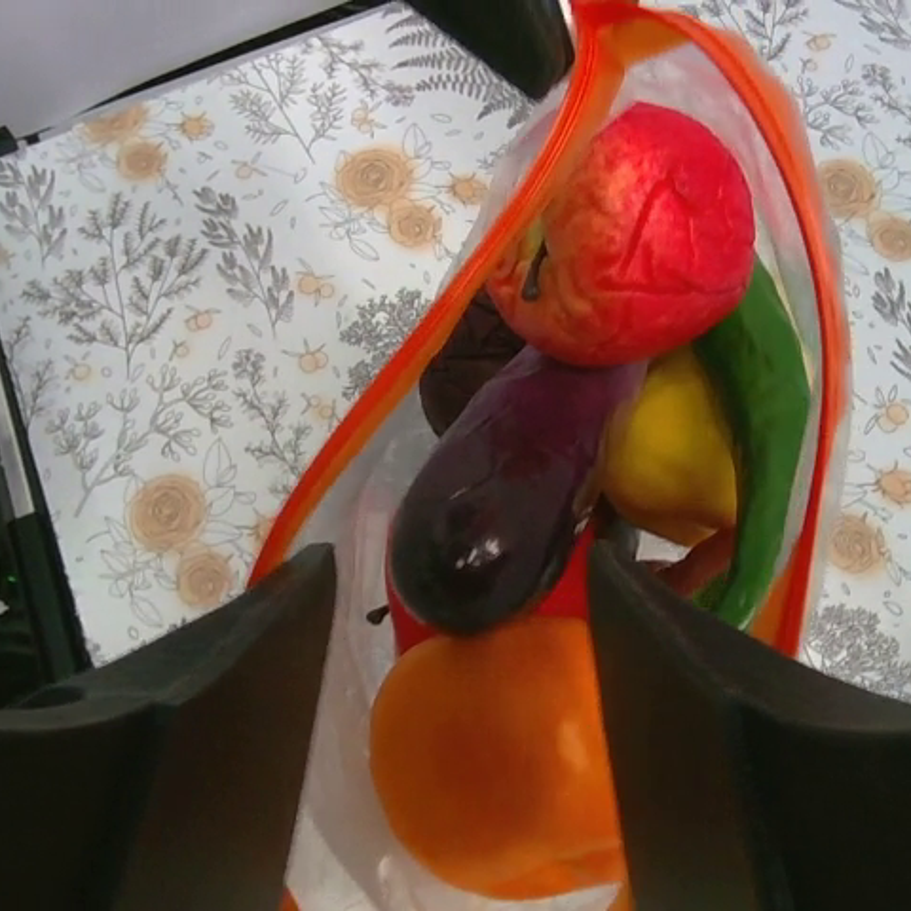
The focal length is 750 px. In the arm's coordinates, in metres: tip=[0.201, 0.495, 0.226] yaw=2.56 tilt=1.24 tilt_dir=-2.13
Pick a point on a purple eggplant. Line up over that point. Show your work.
Purple eggplant: pixel (492, 513)
Going straight down, the gripper lands at: (460, 566)
Offset right in the image ≈ 0.007 m
Offset up in the image ≈ 0.011 m
Image right, in the arm's axes = (cos(yaw), sin(yaw)) = (cos(2.56), sin(2.56)) = (-0.836, 0.549)
Image up, in the arm's axes = (-sin(yaw), cos(yaw)) = (-0.549, -0.836)
Move = offset right · image right + offset up · image up = 0.007 · (-0.836, 0.549) + 0.011 · (-0.549, -0.836) = (-0.012, -0.005) m
Goal = tip + move = (0.201, 0.495) + (-0.012, -0.005) = (0.189, 0.490) m
Length of the move = √((-0.012)² + (-0.005)²) = 0.013 m
Lined up to begin with (within 0.02 m)? 0.013 < 0.02, so yes
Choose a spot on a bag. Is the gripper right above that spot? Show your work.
Bag: pixel (636, 55)
Going straight down, the gripper lands at: (460, 566)
Offset right in the image ≈ 0.031 m
Offset up in the image ≈ 0.067 m
Image right, in the arm's axes = (cos(yaw), sin(yaw)) = (cos(2.56), sin(2.56)) = (-0.836, 0.549)
Image up, in the arm's axes = (-sin(yaw), cos(yaw)) = (-0.549, -0.836)
Move = offset right · image right + offset up · image up = 0.031 · (-0.836, 0.549) + 0.067 · (-0.549, -0.836) = (-0.063, -0.039) m
Goal = tip + move = (0.201, 0.495) + (-0.063, -0.039) = (0.138, 0.456) m
Length of the move = √((-0.063)² + (-0.039)²) = 0.074 m
Lined up (within 0.02 m)? 0.074 ≥ 0.02, so no
